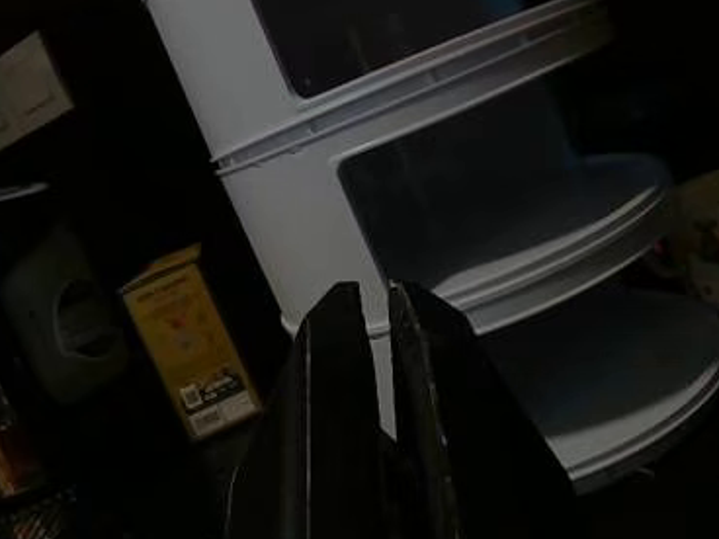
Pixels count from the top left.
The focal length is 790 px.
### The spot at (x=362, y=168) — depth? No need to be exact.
It's roughly 16 inches from the lens.

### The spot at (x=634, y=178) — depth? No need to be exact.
It's roughly 17 inches from the lens.

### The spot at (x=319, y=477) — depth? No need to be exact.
It's roughly 3 inches from the lens.

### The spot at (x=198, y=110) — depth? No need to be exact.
It's roughly 17 inches from the lens.

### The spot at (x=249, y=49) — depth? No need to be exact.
It's roughly 15 inches from the lens.

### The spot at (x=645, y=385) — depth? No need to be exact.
It's roughly 17 inches from the lens.

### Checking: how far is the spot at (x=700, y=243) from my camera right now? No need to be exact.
Estimated at 18 inches.

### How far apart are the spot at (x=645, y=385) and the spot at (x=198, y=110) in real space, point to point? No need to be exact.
It's about 11 inches.

